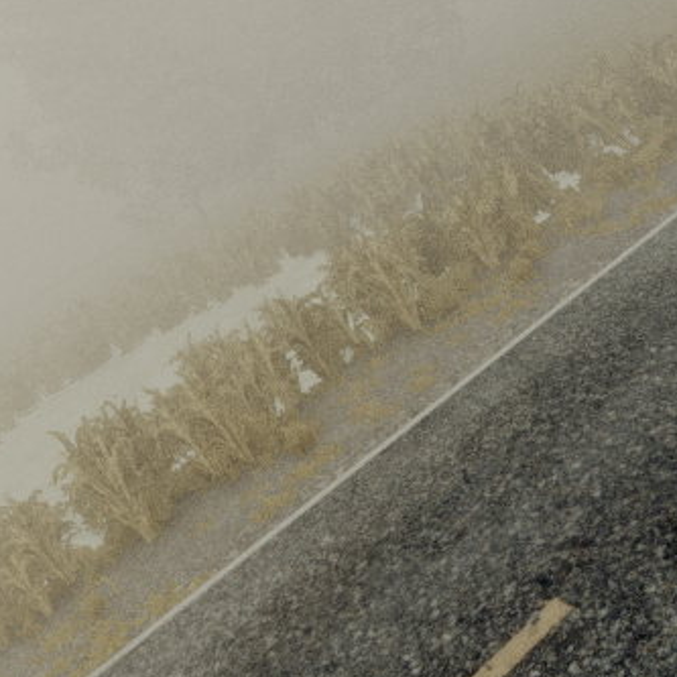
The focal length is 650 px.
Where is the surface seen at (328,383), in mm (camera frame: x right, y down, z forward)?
(-215, 732, 11390)

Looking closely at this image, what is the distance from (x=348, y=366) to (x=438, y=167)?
28.0ft

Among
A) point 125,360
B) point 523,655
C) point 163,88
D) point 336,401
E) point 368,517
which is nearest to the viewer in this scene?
point 523,655

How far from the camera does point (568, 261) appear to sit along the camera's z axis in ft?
36.6

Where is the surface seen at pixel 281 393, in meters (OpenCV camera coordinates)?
(-0.99, 0.88, 10.98)

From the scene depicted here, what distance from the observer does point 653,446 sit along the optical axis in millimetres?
6259

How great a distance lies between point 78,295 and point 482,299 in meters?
34.4

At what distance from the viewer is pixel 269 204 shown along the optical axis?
3318 cm

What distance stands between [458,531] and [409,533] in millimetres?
563

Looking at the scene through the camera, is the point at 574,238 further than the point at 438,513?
Yes

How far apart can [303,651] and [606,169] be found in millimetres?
10850

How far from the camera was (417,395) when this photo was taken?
972 centimetres

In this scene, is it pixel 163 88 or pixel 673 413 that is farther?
pixel 163 88

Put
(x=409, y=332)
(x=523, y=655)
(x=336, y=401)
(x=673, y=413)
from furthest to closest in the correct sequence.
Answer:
(x=409, y=332) → (x=336, y=401) → (x=673, y=413) → (x=523, y=655)

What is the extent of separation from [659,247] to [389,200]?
1062cm

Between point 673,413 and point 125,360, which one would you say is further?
point 125,360

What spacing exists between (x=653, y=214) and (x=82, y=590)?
10.8 meters

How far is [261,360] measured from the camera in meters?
10.8

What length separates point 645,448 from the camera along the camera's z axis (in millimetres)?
6288
